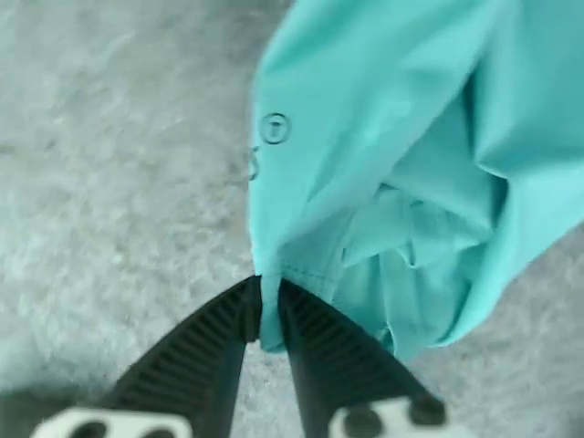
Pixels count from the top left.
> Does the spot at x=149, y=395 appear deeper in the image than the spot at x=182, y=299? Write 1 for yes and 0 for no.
0
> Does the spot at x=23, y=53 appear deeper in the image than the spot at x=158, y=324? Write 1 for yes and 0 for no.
0
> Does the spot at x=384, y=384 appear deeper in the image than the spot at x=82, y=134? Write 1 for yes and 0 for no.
0
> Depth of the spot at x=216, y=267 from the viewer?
around 21.1 cm
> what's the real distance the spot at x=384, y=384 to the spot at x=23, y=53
around 19.2 cm
